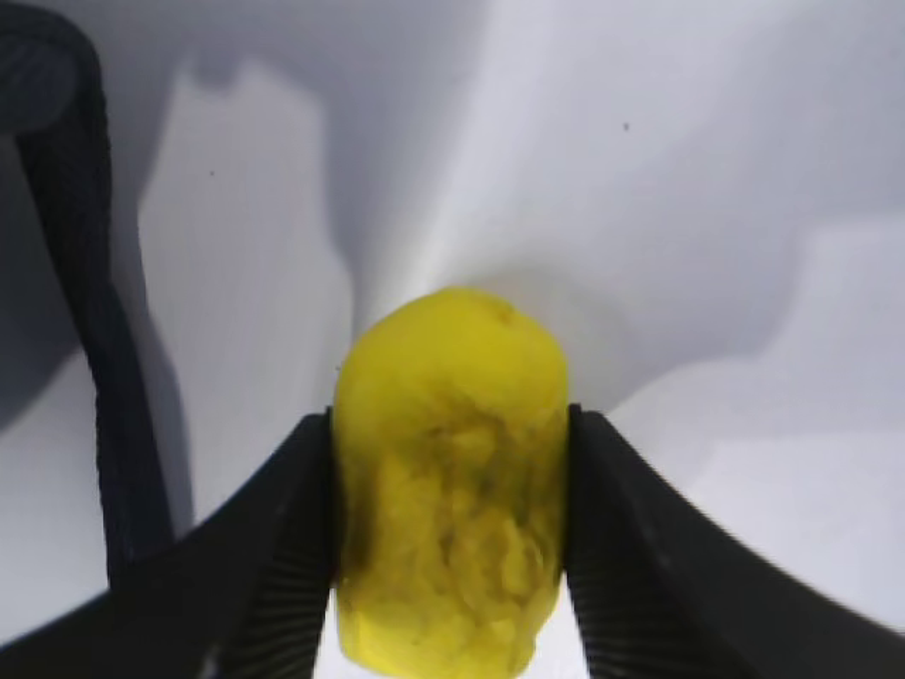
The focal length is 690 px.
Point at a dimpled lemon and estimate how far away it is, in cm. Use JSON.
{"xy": [450, 406], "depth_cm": 10.4}
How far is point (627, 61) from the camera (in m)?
0.127
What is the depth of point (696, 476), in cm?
13.8
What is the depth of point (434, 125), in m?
0.138
